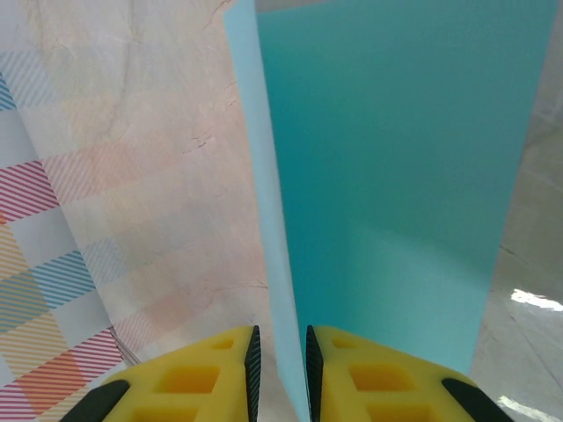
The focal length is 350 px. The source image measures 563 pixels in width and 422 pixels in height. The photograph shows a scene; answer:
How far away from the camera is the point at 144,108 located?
206 millimetres

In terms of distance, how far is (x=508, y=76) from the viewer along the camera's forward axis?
0.073 m

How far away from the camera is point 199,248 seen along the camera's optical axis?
0.224 m

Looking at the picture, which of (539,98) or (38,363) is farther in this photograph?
(38,363)

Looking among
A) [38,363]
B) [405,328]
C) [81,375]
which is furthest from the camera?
[81,375]

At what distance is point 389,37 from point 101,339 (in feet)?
2.557

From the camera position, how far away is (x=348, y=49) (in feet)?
0.320

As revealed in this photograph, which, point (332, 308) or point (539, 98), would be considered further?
point (332, 308)

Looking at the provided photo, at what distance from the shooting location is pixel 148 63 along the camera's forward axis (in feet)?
0.603

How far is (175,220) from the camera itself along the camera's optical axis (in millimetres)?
235

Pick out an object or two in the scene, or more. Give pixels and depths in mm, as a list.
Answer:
- plaid wall (34, 220): 603 mm

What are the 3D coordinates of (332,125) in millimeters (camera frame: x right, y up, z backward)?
(18, 28, -112)

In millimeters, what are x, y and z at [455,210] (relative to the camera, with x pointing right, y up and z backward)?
(48, 0, -93)

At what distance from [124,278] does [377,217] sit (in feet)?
1.272

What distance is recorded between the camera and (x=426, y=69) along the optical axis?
8.5 centimetres

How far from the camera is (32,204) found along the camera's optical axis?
23.62 inches

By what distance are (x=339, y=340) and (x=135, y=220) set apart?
0.863ft

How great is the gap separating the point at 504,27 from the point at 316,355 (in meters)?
0.080
